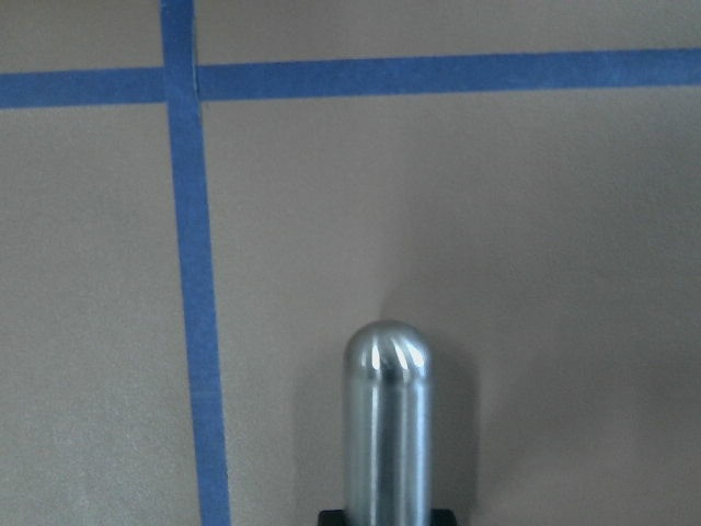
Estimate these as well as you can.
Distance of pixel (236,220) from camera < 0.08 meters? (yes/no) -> no
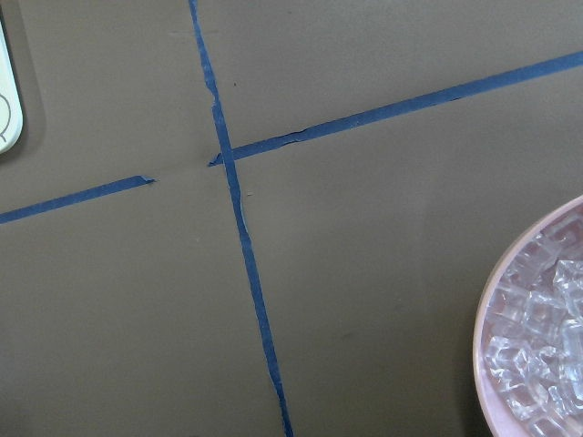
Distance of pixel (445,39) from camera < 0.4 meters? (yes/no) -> yes
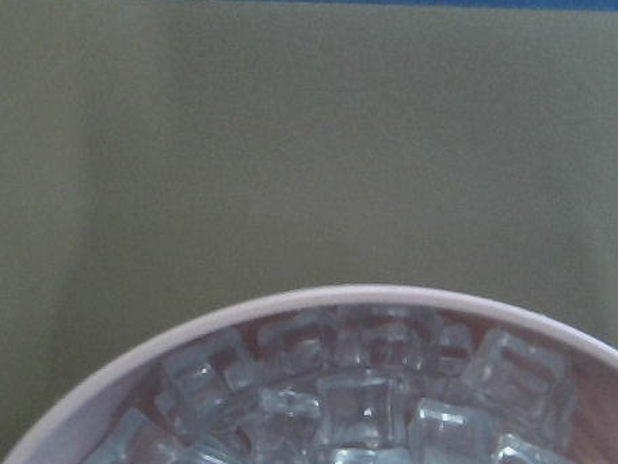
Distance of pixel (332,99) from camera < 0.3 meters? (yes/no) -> yes
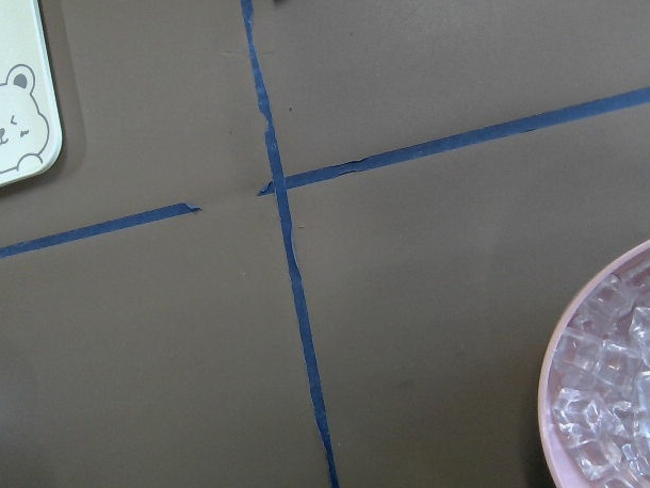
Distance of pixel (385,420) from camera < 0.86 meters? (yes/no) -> yes
